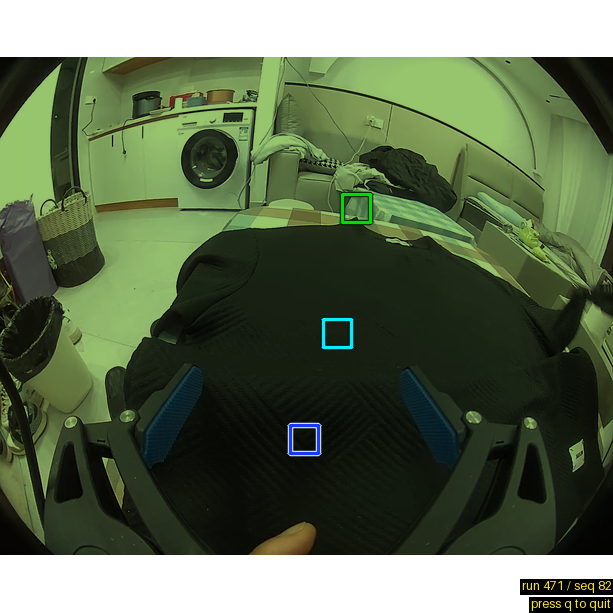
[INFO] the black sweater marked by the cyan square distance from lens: 253 millimeters
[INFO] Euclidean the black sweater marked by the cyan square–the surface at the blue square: 127 millimeters
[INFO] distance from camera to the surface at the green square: 1452 millimeters
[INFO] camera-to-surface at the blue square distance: 150 millimeters
